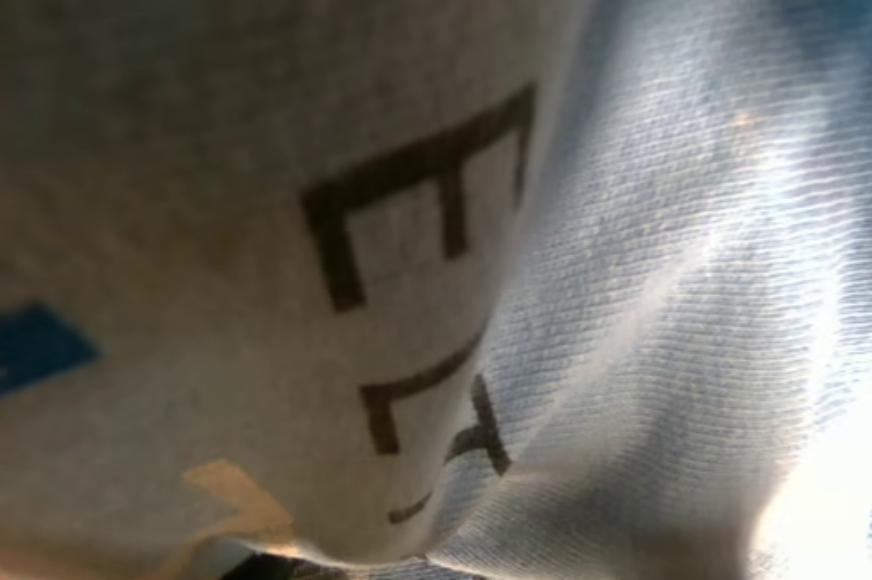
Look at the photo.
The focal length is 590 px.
the cloth at pixel 509,306 offset above or below gripper aim (wrist camera)	up by 1.7 inches
